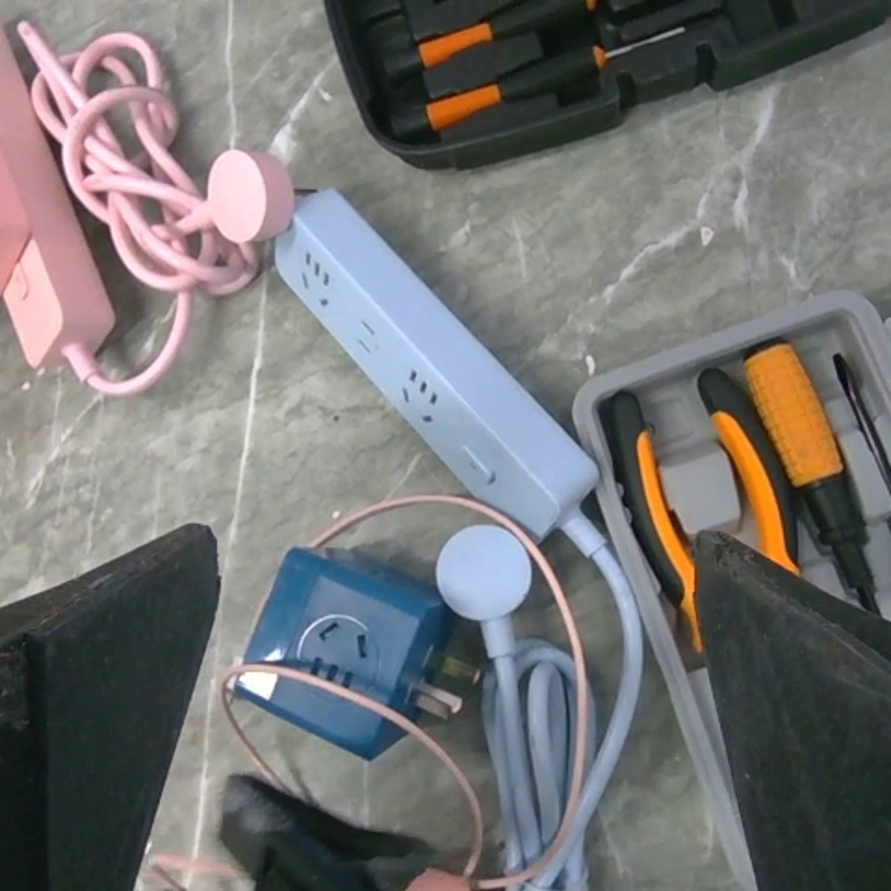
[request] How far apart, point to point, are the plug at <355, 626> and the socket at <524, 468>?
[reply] The 3D distance between the plug at <355, 626> and the socket at <524, 468> comes to 3.3 inches.
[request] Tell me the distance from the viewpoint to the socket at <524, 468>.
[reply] The z-distance from the camera to the socket at <524, 468> is 11.7 inches.
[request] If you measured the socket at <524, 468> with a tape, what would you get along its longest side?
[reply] The estimate for the length of the socket at <524, 468> is 6.3 inches.
